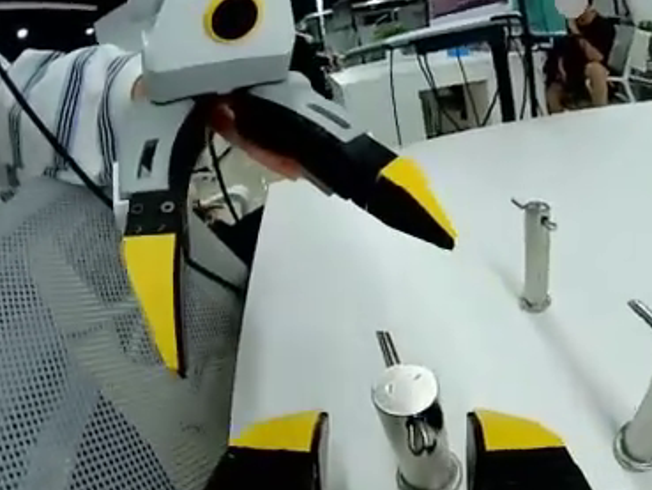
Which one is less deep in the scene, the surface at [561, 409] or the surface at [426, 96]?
The surface at [561, 409]
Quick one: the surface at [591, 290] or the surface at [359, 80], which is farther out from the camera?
The surface at [359, 80]
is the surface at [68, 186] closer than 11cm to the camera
No
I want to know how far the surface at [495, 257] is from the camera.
24.0cm
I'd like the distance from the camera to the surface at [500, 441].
8.1cm
